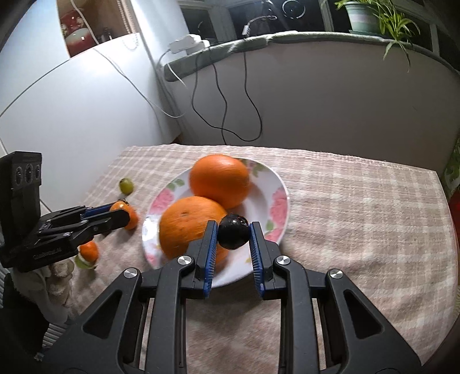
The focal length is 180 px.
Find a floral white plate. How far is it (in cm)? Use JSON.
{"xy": [276, 184], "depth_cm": 19.7}
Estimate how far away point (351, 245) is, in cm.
14.7
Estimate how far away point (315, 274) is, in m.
0.070
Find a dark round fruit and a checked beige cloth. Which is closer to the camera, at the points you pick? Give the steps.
Dark round fruit: pixel (233, 232), depth ≈ 11.6 cm
Checked beige cloth: pixel (359, 216), depth ≈ 16.5 cm
Comparison: 11.6 < 16.5
Closer to the camera: dark round fruit
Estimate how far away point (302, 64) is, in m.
0.380
